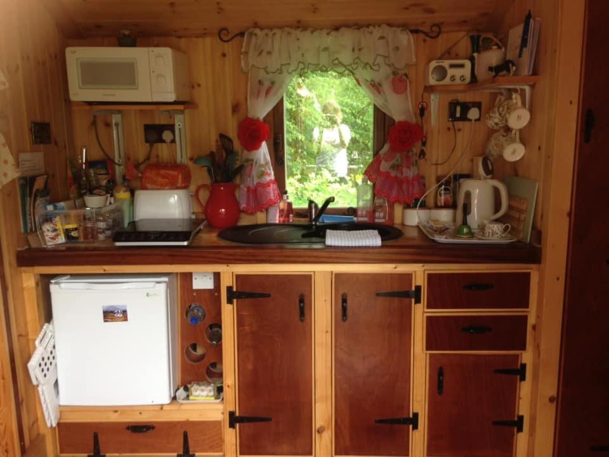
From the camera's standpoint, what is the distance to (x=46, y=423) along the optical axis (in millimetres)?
2111

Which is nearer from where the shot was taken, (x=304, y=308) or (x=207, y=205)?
(x=304, y=308)

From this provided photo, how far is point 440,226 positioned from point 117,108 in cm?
160

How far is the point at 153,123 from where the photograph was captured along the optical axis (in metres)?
2.55

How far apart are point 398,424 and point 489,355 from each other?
47 cm

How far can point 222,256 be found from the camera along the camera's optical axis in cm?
203

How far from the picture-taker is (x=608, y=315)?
1.93 metres

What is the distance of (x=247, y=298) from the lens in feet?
6.78

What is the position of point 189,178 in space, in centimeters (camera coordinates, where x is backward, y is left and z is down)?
(-252, 57, -25)

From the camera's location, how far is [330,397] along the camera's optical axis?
212 cm

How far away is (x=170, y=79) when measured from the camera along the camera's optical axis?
221 cm

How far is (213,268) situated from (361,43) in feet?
4.08

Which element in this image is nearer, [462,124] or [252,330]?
[252,330]

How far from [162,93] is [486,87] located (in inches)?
55.1

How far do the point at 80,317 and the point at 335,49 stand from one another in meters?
1.62

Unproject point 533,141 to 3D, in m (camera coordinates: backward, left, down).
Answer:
(-2.04, -0.91, -0.35)

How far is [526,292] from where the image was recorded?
201 cm

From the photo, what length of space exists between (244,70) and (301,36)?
316mm

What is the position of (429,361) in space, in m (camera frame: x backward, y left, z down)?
(-2.08, -0.51, 0.54)

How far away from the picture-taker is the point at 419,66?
2457 mm
